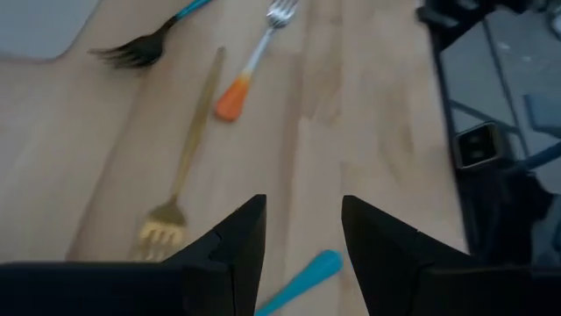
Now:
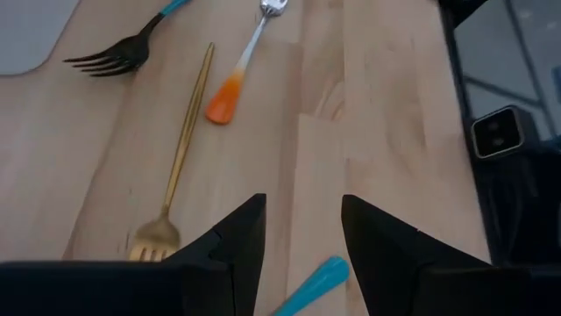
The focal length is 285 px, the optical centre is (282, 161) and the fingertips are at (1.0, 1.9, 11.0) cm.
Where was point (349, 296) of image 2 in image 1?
[341, 284]
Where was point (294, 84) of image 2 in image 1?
[295, 90]
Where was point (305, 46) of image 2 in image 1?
[306, 56]
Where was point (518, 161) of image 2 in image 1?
[495, 175]
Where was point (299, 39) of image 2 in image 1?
[301, 49]
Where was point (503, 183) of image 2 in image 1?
[481, 192]
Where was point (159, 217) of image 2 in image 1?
[168, 203]
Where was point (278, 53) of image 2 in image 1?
[281, 61]
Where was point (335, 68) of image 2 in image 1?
[333, 77]
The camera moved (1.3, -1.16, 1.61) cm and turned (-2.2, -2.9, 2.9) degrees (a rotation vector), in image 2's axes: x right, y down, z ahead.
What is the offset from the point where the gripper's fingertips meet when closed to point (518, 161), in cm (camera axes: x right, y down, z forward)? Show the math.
Match in image 1: (495, 175)
Lens distortion: small
Without the rotation = (495, 175) rotated by (2.2, 2.9, -2.9) degrees = (518, 153)
Disparity in y = 153 - 161 = -8 px, too small to triangulate
Estimated depth ≈ 26.5 cm
Right of the camera ≈ 22.3 cm
Down from the camera ≈ 0.1 cm
From the fingertips = (right, down, depth) - fingertips = (22.3, 0.1, 26.5) - (1.0, 1.9, 11.0) = (21.3, -1.8, 15.5) cm
Between the fingers? no
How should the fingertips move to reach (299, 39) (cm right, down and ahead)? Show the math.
Match in image 1: (301, 49)
Lens distortion: small
Without the rotation = (301, 49) rotated by (2.2, 2.9, -2.9) degrees = (310, 34)
Disparity in x = 310 - 299 = 11 px
Pixels from centre = 310 - 282 = 28 px
Depth = (focal length * move right - pixels from centre * move ahead) / disparity = (285 * 1.3 - 28 * 1.61) / 11 = (370.5 - 45.08) / 11 = 325.42 / 11 = 29.6 cm
Right of the camera = (x - centre x) * depth / focal length = (299 - 282) * 29.6 / 285 = 1.8 cm
Down from the camera = (y - centre y) * depth / focal length = (39 - 161) * 29.6 / 285 = -12.7 cm
From the fingertips = (right, down, depth) - fingertips = (1.8, -12.7, 29.6) - (1.0, 1.9, 11.0) = (0.8, -14.6, 18.6) cm
Between the fingers? no
